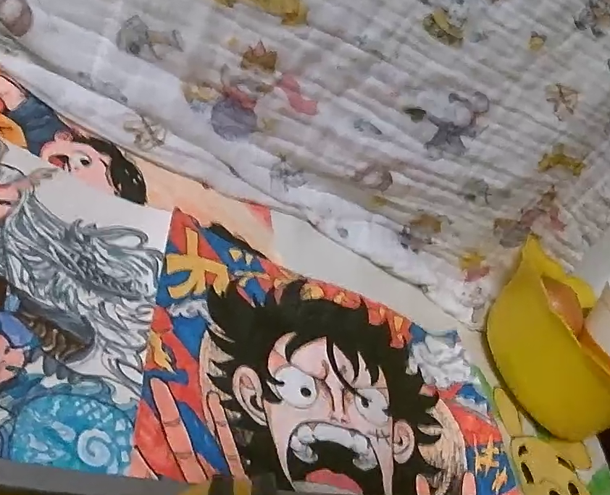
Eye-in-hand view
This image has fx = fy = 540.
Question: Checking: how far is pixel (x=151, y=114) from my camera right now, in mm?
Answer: 374 mm

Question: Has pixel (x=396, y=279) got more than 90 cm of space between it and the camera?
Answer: no

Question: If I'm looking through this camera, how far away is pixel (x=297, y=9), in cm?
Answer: 35.2 cm

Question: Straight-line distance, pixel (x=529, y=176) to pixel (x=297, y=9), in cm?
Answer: 25.7 cm

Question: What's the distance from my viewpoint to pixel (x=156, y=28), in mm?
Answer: 342 mm

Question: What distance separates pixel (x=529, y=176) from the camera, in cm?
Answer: 46.6 cm

